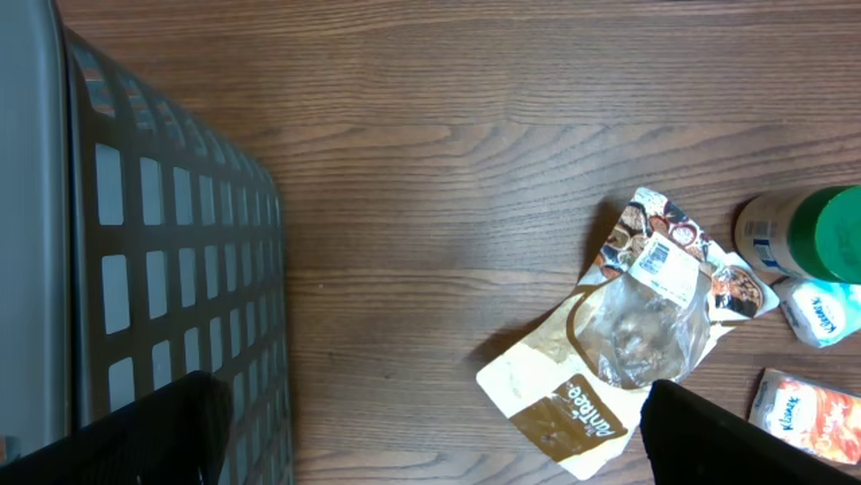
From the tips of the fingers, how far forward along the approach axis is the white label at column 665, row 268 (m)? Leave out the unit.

0.210

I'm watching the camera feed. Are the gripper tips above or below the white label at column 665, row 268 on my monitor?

below

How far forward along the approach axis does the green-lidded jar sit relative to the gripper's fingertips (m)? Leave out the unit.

0.199

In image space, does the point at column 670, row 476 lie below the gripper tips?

yes

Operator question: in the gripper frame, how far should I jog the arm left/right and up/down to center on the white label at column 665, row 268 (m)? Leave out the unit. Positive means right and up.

(+0.172, -0.085)

